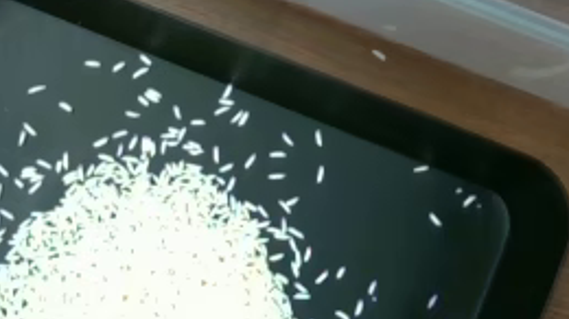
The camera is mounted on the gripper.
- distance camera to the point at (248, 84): 28.8 cm.
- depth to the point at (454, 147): 27.2 cm.
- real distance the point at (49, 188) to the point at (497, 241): 18.3 cm.
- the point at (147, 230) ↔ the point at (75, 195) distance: 3.2 cm.
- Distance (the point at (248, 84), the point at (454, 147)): 8.5 cm.
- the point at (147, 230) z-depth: 28.6 cm.
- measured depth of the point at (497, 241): 28.6 cm.
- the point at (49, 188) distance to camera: 28.8 cm.
